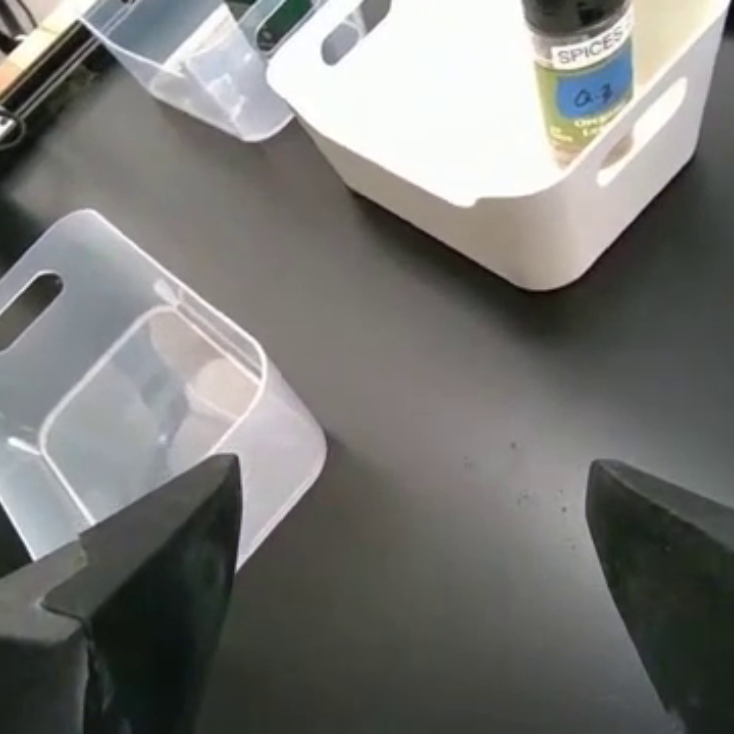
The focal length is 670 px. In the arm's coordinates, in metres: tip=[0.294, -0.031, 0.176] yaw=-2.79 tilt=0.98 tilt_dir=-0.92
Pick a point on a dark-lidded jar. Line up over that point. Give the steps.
Dark-lidded jar: at (586, 72)
Going straight down, the gripper lands at: (575, 653)
Error right in the picture ≈ 0.054 m
Error up in the picture ≈ 0.225 m
Picture right, in the arm's axes = (cos(yaw), sin(yaw)) = (cos(-2.79), sin(-2.79)) = (-0.939, -0.344)
Picture up, in the arm's axes = (-sin(yaw), cos(yaw)) = (0.344, -0.939)
Move = error right · picture right + error up · picture up = 0.054 · (-0.939, -0.344) + 0.225 · (0.344, -0.939) = (0.027, -0.230) m
New position = tip + move = (0.294, -0.031) + (0.027, -0.230) = (0.321, -0.261) m
Distance to move = √(0.027² + (-0.230)²) = 0.232 m
Lined up before moving (within 0.02 m)? 0.232 ≥ 0.02, so no
